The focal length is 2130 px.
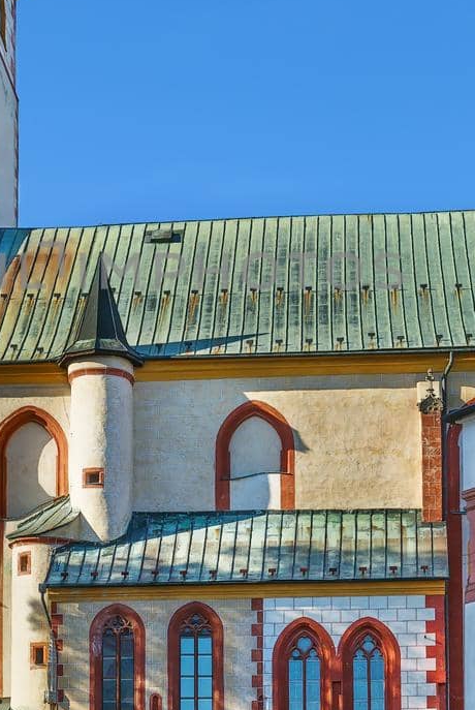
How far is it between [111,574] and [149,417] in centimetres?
526

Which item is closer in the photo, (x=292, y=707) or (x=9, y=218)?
(x=292, y=707)

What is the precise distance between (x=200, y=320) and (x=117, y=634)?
28.2ft

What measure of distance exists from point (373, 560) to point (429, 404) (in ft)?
13.4

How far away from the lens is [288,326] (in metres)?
49.0

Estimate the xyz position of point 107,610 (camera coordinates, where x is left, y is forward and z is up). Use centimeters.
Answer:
(268, 4410, -526)

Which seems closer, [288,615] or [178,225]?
[288,615]

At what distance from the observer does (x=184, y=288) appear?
165 ft

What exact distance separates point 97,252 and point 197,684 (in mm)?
12556

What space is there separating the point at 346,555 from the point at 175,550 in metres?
3.65

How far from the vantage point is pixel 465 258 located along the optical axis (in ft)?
166

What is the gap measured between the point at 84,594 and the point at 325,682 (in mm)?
5238

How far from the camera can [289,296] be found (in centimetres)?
4987

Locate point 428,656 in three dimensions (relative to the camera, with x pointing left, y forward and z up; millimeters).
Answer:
(-3823, 43268, -6054)

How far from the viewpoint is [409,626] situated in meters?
43.5

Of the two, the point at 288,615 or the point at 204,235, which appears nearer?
the point at 288,615

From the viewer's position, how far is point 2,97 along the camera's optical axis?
55643mm

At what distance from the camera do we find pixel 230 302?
164 feet

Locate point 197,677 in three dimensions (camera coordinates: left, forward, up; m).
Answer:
(0.82, 43.81, -6.58)

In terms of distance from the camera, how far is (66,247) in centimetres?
5207

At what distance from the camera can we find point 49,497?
158 ft
